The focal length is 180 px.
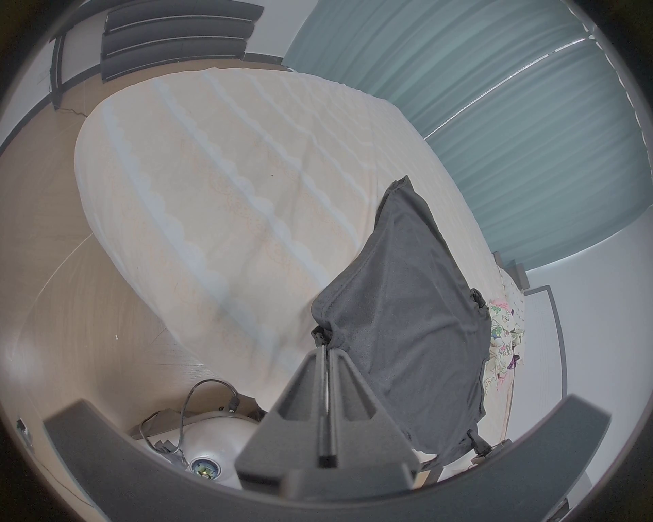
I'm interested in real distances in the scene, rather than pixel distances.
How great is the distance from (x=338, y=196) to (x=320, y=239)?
78 millimetres

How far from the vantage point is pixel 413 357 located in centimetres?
20.6

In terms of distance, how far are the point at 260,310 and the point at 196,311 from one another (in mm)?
49

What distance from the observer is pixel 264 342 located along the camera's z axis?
125mm

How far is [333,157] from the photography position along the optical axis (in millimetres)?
252

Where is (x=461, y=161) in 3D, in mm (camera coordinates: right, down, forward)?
(1137, -832, 1126)

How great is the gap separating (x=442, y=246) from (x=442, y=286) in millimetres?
110

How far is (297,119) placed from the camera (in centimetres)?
23.7

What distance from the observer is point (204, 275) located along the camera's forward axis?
0.116 metres

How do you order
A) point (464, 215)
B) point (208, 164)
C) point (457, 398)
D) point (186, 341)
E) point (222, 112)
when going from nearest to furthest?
point (186, 341)
point (208, 164)
point (222, 112)
point (457, 398)
point (464, 215)

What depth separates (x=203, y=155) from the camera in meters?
0.136

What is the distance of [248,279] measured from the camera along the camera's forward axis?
5.24 inches

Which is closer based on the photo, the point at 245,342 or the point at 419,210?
the point at 245,342

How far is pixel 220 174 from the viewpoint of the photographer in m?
0.142

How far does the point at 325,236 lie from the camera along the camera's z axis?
7.54 inches

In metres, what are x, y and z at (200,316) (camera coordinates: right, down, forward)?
(-0.094, 0.042, 0.111)

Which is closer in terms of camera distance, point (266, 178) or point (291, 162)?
point (266, 178)

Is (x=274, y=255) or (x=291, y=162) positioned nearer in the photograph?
(x=274, y=255)

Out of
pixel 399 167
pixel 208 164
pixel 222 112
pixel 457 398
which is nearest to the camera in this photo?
pixel 208 164

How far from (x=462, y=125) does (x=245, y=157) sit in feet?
5.537

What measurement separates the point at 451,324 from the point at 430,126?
1.574 metres

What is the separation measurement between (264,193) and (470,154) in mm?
1723

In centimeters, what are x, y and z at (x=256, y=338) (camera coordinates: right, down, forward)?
(-5.3, 6.0, 12.3)
